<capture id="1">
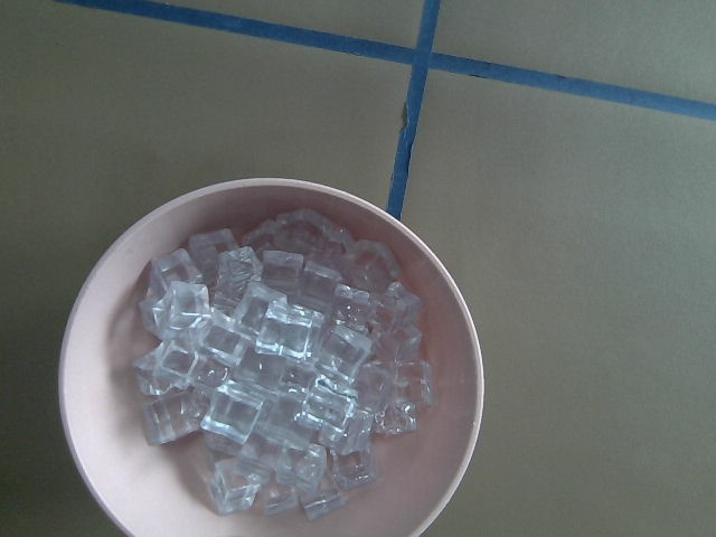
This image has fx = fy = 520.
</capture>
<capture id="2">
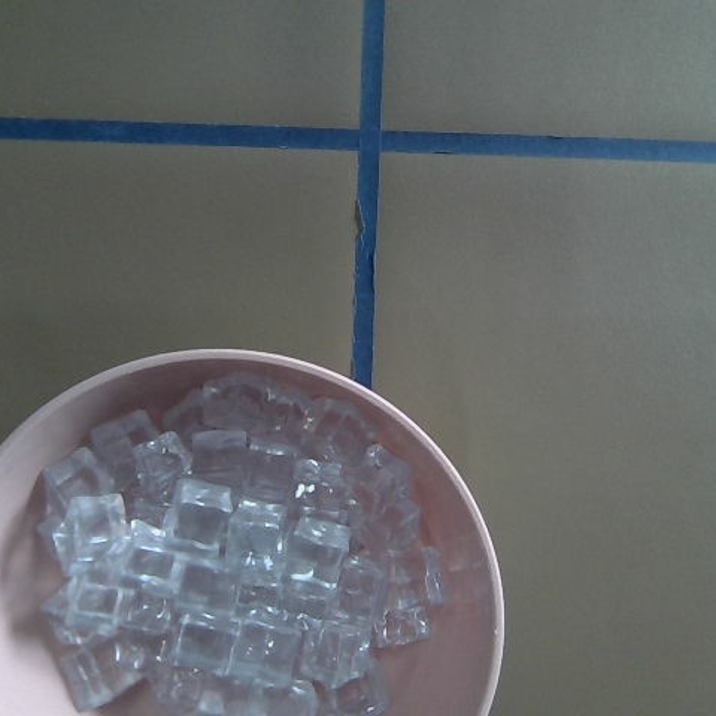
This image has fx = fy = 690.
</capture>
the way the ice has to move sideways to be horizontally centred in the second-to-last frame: right.
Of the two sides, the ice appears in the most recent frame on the left.
